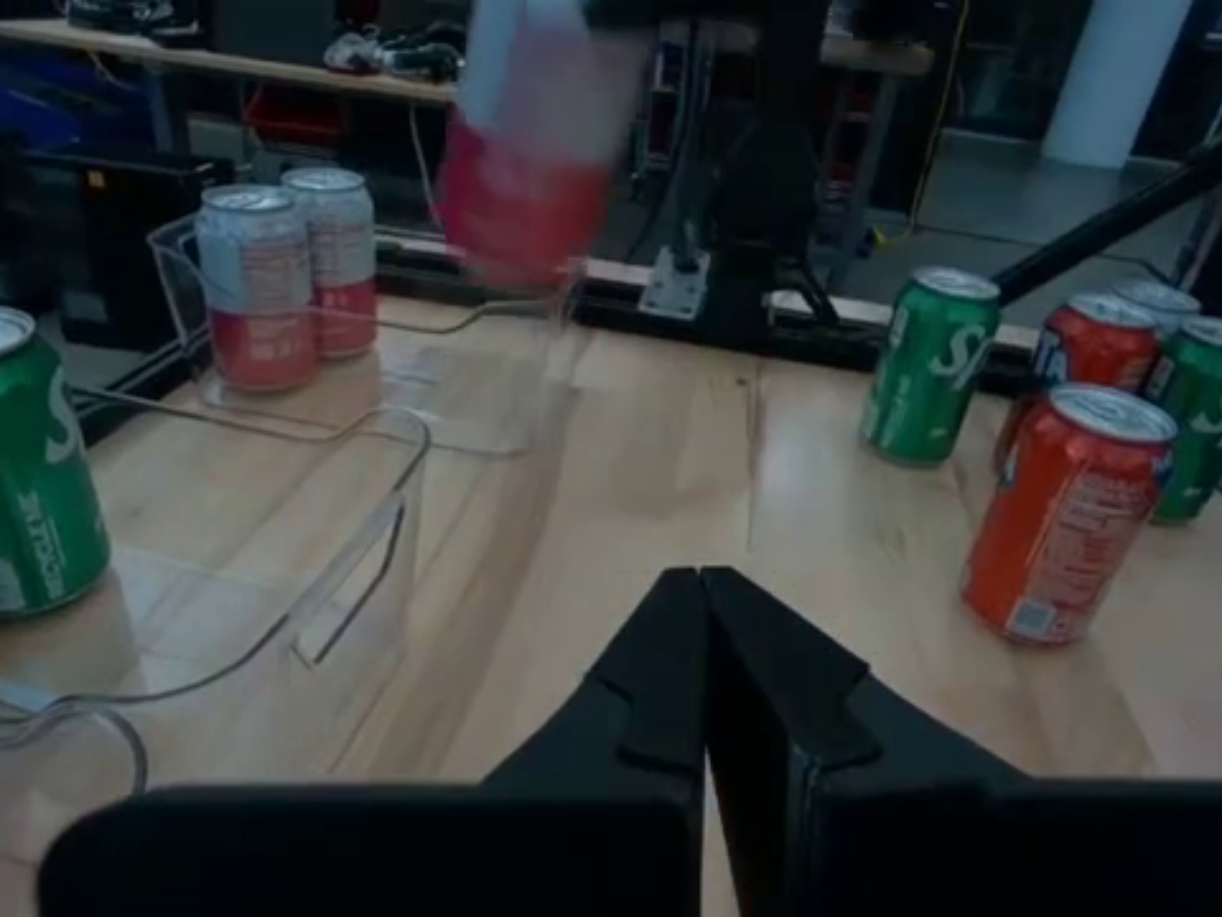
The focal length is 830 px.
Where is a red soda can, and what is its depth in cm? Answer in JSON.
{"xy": [553, 72], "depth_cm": 28.2}
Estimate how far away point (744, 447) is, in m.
0.567
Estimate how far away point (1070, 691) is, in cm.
39.4
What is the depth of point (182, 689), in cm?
34.0
